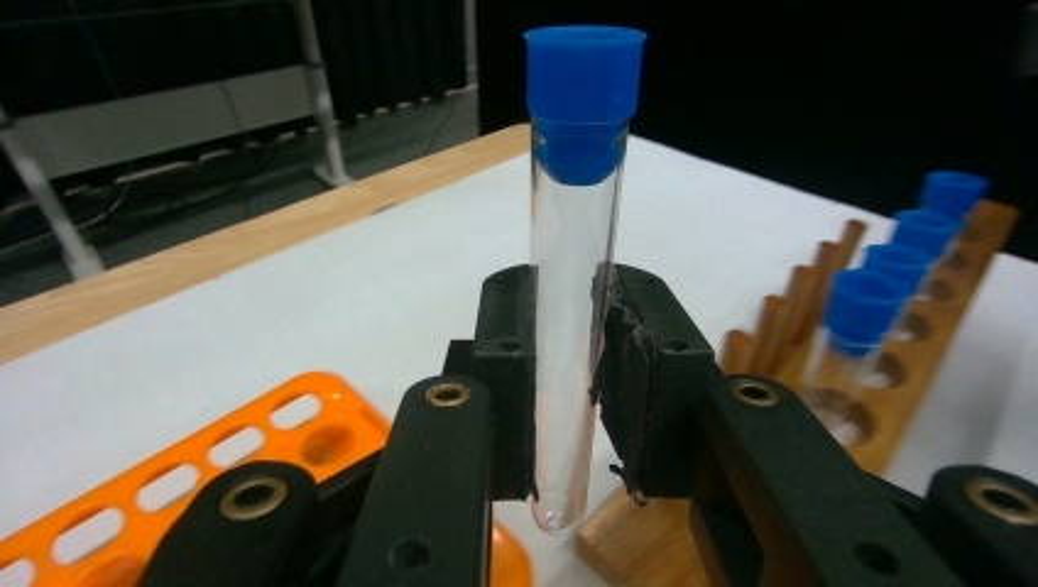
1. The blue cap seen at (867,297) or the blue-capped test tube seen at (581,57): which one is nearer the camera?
blue-capped test tube
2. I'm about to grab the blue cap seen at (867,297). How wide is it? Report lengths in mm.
15
